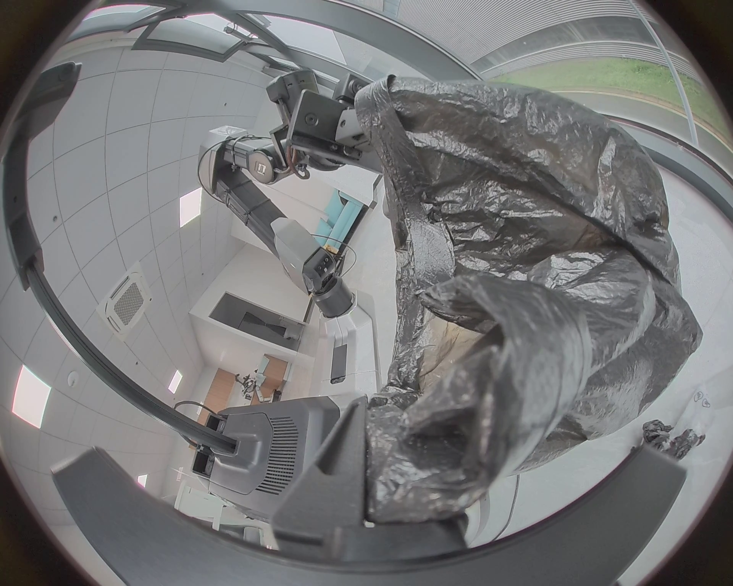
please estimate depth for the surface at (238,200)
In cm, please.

approximately 31.1 centimetres

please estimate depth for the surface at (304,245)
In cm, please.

approximately 37.8 centimetres

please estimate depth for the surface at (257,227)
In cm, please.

approximately 33.7 centimetres

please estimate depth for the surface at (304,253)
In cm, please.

approximately 37.6 centimetres

